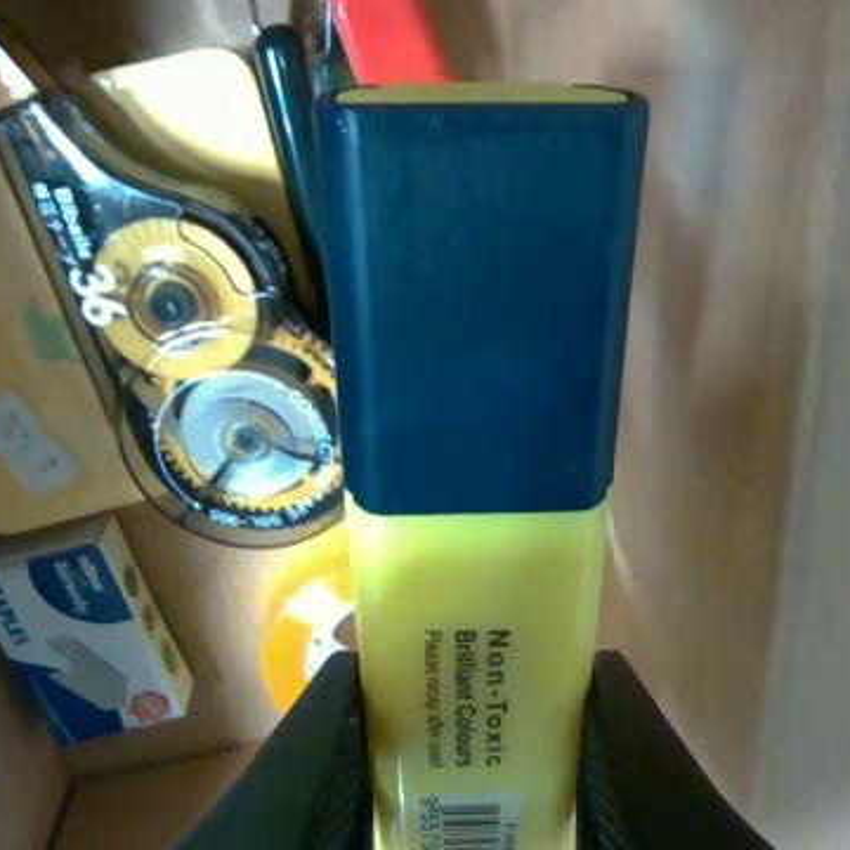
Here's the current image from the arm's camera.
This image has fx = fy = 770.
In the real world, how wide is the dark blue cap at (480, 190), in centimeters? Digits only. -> 2.4
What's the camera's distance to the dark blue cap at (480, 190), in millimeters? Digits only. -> 57
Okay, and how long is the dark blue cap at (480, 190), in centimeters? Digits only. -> 3.4
